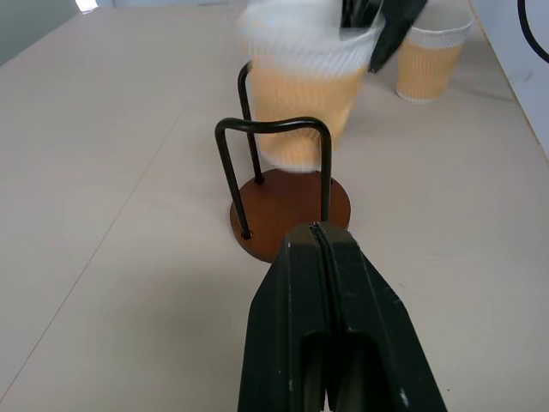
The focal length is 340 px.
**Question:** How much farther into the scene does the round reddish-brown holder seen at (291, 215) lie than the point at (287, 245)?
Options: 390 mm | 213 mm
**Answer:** 213 mm

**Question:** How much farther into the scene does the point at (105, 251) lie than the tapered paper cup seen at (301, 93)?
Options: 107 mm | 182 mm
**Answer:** 107 mm

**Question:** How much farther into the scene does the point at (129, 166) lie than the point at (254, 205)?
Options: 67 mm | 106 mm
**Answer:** 67 mm

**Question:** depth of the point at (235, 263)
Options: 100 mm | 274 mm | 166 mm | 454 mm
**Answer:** 274 mm

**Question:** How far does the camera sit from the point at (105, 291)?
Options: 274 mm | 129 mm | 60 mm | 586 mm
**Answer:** 274 mm

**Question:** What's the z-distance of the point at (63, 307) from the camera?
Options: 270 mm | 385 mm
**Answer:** 270 mm

